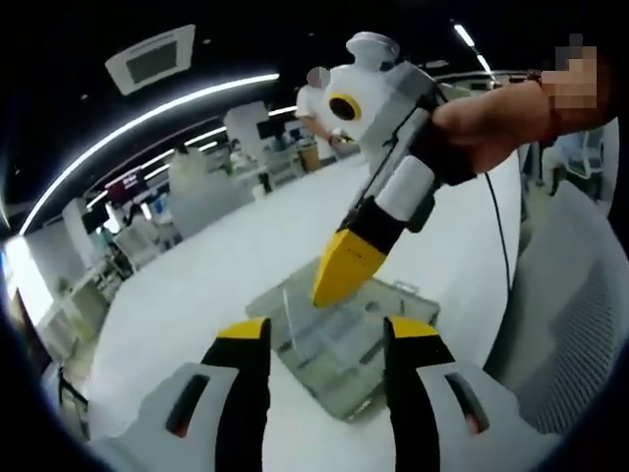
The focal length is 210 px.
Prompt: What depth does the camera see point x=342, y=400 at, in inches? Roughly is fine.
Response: 7 in

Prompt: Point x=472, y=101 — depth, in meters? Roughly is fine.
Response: 0.10 m

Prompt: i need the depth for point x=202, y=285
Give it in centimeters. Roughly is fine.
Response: 48 cm

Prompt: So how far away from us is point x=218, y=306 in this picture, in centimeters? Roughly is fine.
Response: 39 cm

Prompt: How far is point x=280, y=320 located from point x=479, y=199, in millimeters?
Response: 549 mm

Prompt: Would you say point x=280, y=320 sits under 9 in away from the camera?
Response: no

